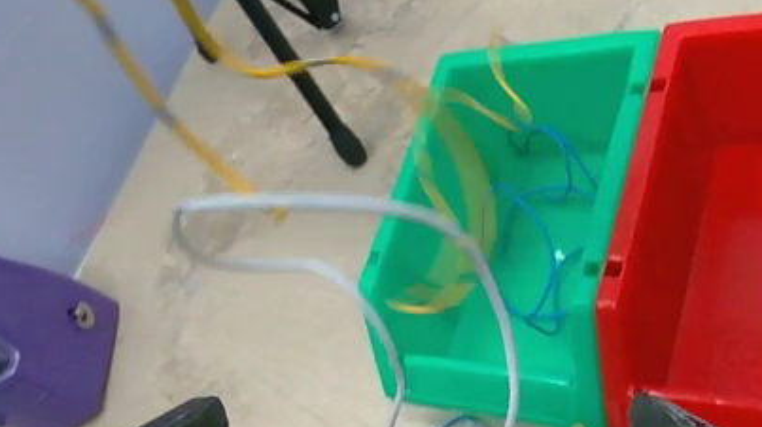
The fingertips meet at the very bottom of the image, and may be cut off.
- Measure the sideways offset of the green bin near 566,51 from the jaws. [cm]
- right 6.7 cm
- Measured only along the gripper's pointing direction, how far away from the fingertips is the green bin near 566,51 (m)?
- 0.247 m
